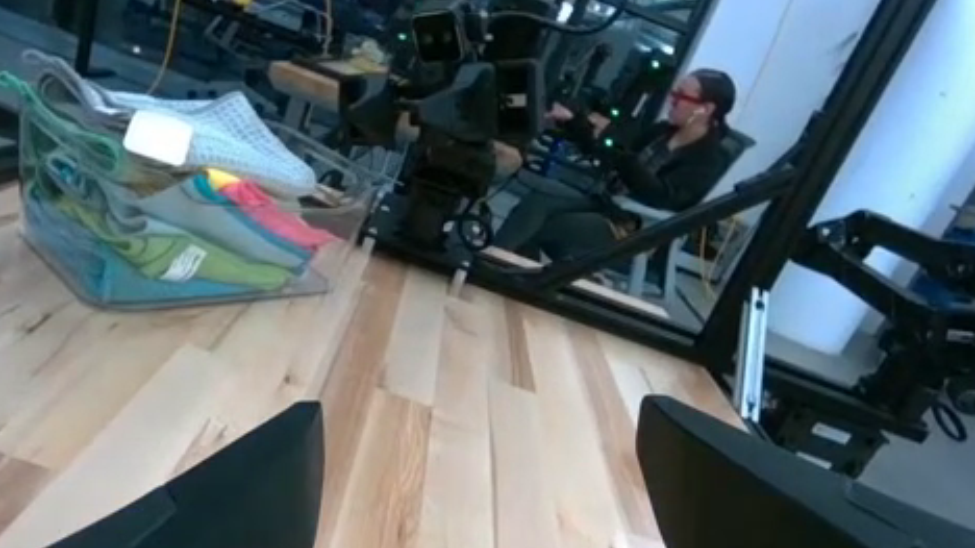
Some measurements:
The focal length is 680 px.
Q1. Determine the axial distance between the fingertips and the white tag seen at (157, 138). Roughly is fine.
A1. 32 cm

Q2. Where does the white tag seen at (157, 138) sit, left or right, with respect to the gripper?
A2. left

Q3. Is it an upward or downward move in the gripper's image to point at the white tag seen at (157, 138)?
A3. up

